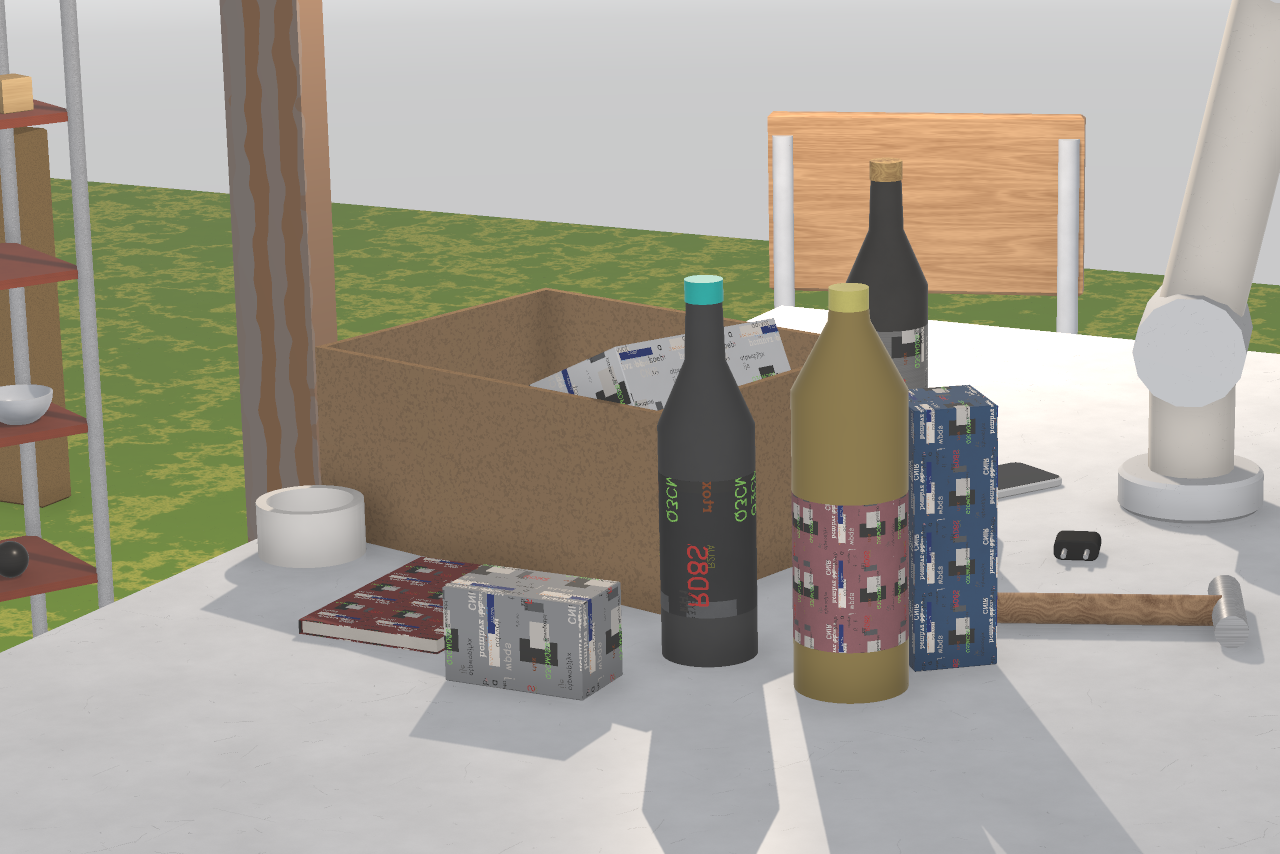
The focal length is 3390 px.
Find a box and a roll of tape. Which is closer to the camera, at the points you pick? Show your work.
Box: pixel (533, 631), depth ≈ 257.6 cm
Roll of tape: pixel (311, 526), depth ≈ 291.3 cm
Compare the depths: 257.6 < 291.3
Answer: box
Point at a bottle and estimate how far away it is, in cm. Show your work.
Pixel: (707, 498)
Opposite edges: (703, 275), (710, 666)
Apparent span = √((710 - 703)² + (666 - 275)²) = 391 px
Real span ≈ 30.6 cm
Depth = focal length × real span / apparent span = 3390 × 30.6 / 391 = 265.3 cm
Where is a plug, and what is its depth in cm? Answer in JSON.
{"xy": [1077, 545], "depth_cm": 289.0}
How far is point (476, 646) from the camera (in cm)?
260.3
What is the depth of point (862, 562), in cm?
252.3
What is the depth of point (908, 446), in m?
2.588
